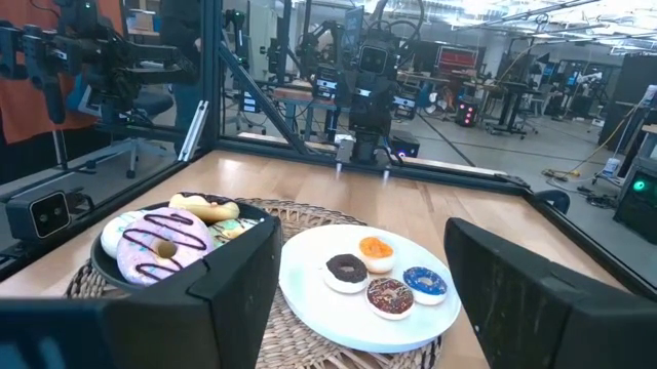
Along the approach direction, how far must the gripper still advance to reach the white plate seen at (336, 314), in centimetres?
15.6 cm

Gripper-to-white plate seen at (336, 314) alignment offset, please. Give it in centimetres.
0.5 cm left; 17.1 cm down

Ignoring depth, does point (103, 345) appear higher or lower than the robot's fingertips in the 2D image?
lower

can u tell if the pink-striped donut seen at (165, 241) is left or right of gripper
left

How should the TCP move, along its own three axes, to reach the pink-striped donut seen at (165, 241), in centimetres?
16.6 cm left; 10.6 cm down; 17.8 cm forward

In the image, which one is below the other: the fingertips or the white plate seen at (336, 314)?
the white plate seen at (336, 314)

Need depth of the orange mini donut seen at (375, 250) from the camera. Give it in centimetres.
39.6 cm

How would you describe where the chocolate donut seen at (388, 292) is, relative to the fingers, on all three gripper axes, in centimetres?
4.9 cm right; 16.7 cm down; 18.2 cm forward

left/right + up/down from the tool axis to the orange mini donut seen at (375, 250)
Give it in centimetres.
4.3 cm right; 15.8 cm down

